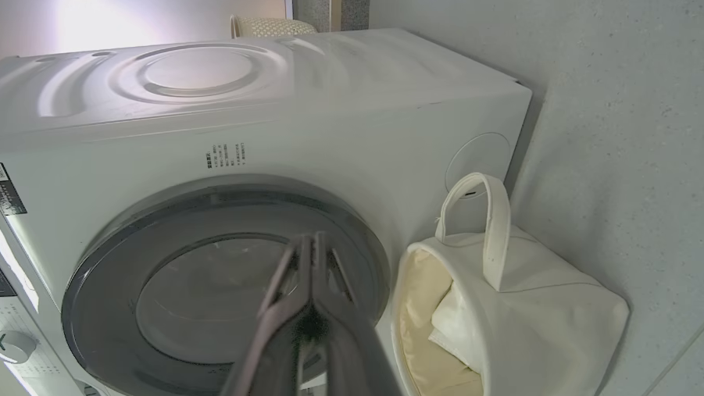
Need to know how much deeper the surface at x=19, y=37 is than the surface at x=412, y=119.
Close to 45.0 cm.
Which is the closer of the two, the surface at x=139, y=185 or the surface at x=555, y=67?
The surface at x=139, y=185 is nearer.
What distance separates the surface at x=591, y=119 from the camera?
That's 47.4 cm.
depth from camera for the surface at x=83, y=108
Approximately 47.3 cm.
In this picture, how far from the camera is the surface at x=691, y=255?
I'd estimate 39.1 cm.
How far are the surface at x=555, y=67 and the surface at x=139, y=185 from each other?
Close to 53.7 cm.
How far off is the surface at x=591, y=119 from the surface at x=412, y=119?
~20.6 cm
